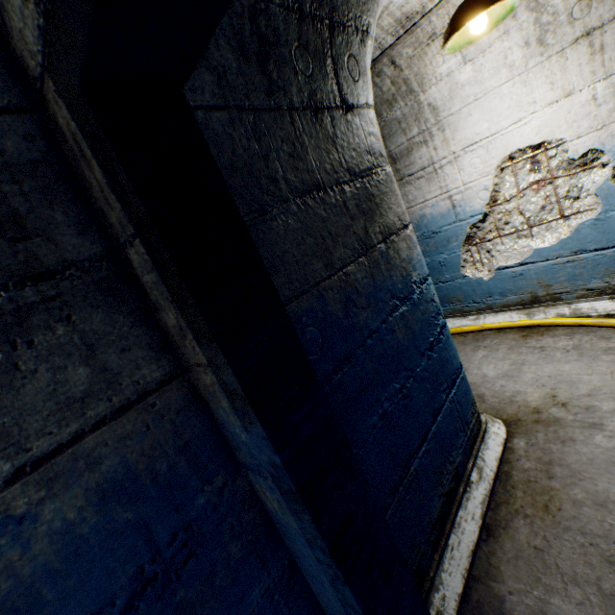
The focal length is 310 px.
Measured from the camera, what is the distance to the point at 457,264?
11.7 ft

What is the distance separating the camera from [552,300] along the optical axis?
3131mm

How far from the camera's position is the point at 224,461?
2.80ft

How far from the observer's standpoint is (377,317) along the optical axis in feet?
4.73

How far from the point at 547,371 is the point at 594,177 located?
5.46ft

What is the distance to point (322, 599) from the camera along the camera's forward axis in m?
0.96

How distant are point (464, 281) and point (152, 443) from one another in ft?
12.0

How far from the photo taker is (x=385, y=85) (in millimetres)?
3012

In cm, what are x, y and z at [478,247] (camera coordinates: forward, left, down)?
(335, -186, -65)

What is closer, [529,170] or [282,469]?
[282,469]

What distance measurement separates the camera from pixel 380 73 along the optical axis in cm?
292

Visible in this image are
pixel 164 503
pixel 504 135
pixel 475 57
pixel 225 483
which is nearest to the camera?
pixel 164 503

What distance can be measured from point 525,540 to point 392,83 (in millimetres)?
3645

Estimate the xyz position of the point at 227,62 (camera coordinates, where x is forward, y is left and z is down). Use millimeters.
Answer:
(1009, 263, -802)

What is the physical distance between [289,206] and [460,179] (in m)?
2.76

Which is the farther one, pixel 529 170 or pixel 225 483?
pixel 529 170

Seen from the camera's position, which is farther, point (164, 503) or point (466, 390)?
point (466, 390)

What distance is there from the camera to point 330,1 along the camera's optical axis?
1.32 m

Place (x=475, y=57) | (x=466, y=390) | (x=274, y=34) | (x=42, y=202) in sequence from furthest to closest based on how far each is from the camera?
(x=475, y=57), (x=466, y=390), (x=274, y=34), (x=42, y=202)

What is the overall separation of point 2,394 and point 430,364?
171 cm

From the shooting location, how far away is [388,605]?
76 cm

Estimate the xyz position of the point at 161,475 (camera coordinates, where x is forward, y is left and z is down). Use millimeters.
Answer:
(746, 353, 407)

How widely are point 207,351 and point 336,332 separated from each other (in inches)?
28.0
